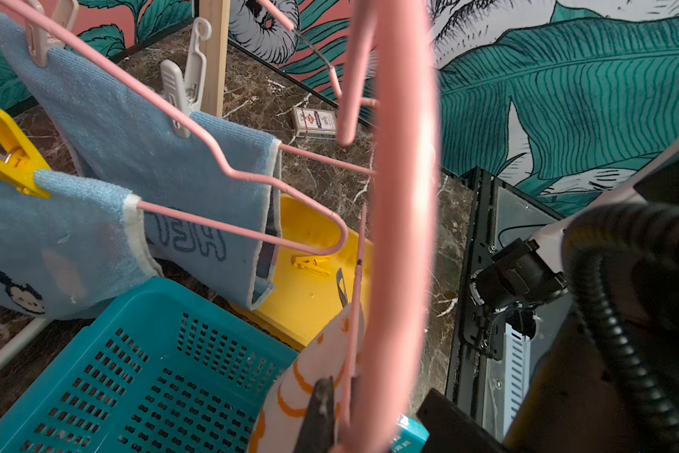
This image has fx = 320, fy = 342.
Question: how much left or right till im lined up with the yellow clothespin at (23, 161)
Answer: Left 6.5in.

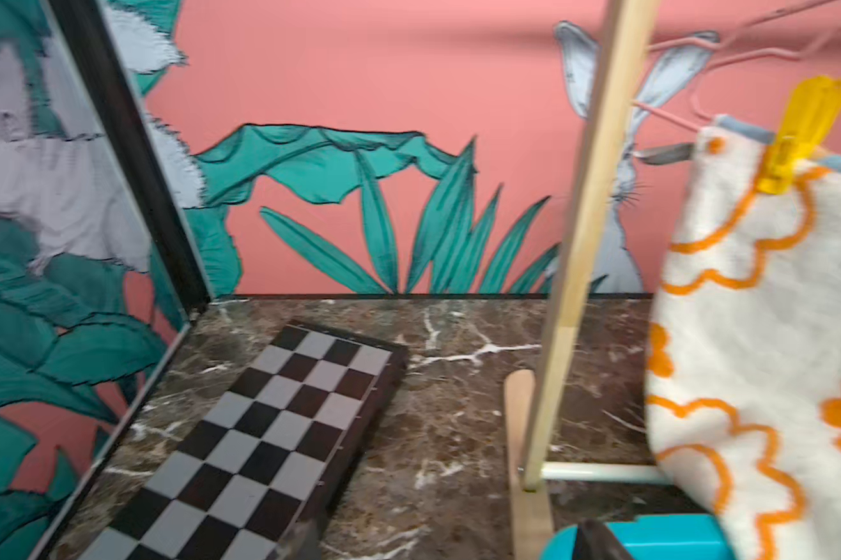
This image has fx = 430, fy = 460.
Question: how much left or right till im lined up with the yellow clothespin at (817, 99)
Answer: Right 8.0in.

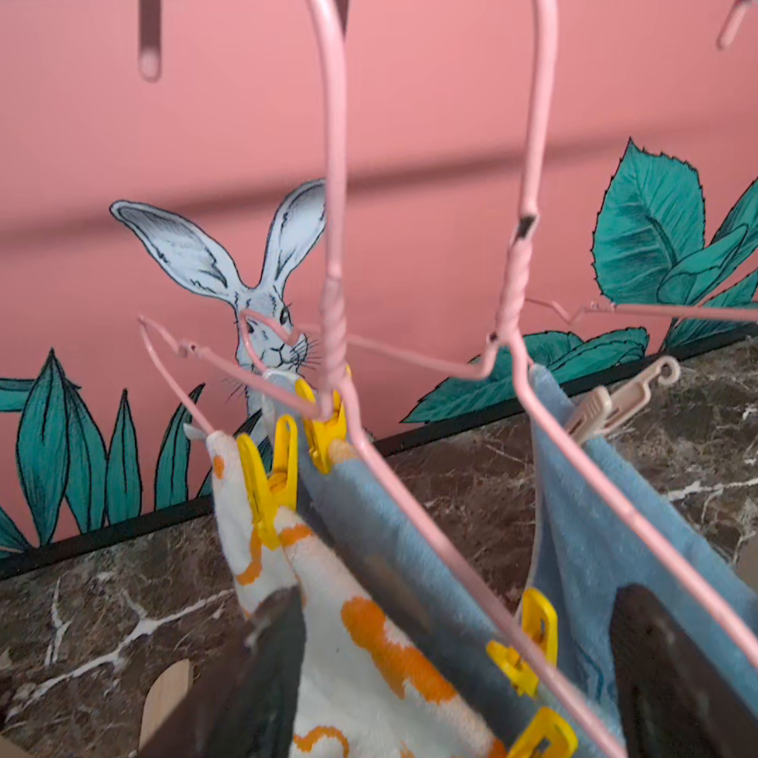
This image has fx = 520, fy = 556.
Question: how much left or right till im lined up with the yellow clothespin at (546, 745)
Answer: Right 1.3in.

